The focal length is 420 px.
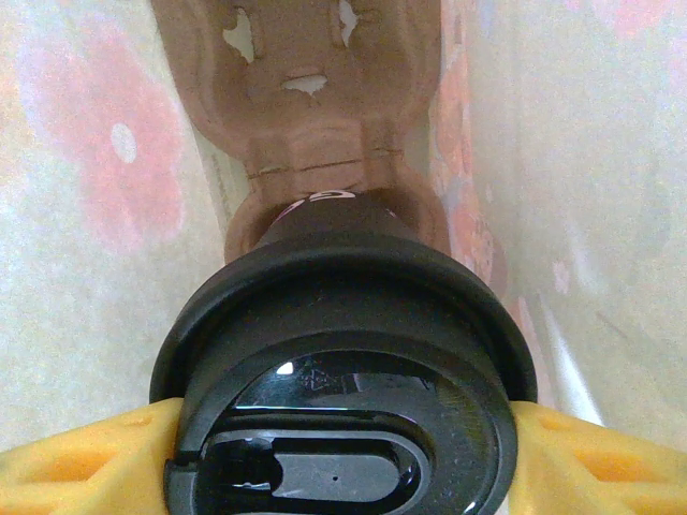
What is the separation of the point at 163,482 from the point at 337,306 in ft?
0.153

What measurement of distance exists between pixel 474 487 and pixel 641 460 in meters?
0.030

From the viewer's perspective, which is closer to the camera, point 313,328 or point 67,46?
point 313,328

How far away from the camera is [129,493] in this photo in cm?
6.7

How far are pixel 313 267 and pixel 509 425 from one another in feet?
0.154

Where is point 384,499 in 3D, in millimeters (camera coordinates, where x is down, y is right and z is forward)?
(47, 8, 83)

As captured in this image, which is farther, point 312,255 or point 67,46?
point 67,46

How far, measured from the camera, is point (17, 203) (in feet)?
0.305

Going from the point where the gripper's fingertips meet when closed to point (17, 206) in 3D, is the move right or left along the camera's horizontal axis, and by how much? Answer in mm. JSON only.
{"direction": "left", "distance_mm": 73}

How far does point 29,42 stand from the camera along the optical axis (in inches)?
3.84

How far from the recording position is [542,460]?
7.2cm

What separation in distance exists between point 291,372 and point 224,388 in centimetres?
1.2

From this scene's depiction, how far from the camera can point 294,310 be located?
2.98 inches

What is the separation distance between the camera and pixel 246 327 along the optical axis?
78mm

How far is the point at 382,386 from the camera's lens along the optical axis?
0.075 m

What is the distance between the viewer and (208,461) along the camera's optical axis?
0.249 ft

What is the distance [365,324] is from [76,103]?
98 mm

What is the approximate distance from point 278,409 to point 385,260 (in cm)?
3.4

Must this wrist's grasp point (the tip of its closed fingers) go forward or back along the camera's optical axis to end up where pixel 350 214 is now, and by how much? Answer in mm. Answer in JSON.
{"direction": "forward", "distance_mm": 24}

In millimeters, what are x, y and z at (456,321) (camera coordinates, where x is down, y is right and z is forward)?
(12, 22, 82)

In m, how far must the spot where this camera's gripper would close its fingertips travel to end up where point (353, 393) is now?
0.022

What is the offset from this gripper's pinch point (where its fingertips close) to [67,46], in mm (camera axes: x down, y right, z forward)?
(-91, -72, 14)

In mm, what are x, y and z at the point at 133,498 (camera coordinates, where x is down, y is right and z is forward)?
(39, -34, 68)

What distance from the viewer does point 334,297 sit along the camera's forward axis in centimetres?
7.7
